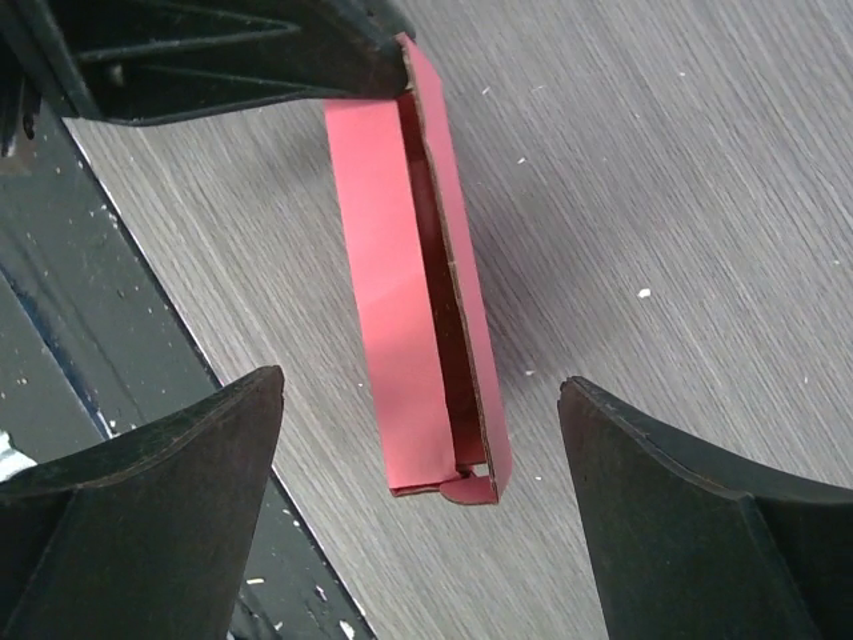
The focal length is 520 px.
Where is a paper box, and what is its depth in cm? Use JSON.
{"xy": [413, 267], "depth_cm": 15.4}
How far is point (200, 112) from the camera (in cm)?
13.2
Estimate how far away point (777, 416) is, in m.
0.232
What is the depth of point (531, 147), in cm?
23.0
